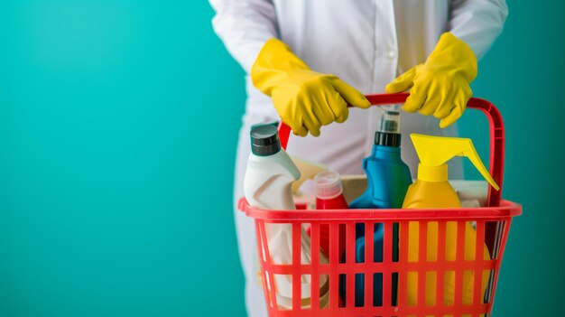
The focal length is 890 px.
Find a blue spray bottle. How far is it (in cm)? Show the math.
Position in the image: (381, 197)
Endpoints: (368, 303), (392, 112)
Span in the image = √((392 - 368)² + (303 - 112)²) = 193 px
Physical span ≈ 28.3 cm
Depth = focal length × physical span / span in the image = 890 × 28.3 / 193 = 130.5 cm
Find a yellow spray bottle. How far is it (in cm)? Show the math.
Position in the image: (440, 197)
Endpoints: (440, 137), (444, 303)
Span in the image = √((444 - 440)² + (303 - 137)²) = 166 px
Physical span ≈ 23.1 cm
Depth = focal length × physical span / span in the image = 890 × 23.1 / 166 = 123.8 cm
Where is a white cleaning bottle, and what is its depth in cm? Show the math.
Position in the image: (278, 197)
Endpoints: (258, 126), (303, 307)
Span in the image = √((303 - 258)² + (307 - 126)²) = 187 px
Physical span ≈ 25.7 cm
Depth = focal length × physical span / span in the image = 890 × 25.7 / 187 = 122.3 cm
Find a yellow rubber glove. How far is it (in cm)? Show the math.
Position in the image: (302, 90)
Endpoints: (255, 60), (346, 118)
Span in the image = √((346 - 255)² + (118 - 60)²) = 108 px
Physical span ≈ 16.2 cm
Depth = focal length × physical span / span in the image = 890 × 16.2 / 108 = 133.5 cm
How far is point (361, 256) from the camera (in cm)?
123.7
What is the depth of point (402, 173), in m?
1.312
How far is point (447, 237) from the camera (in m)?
1.242
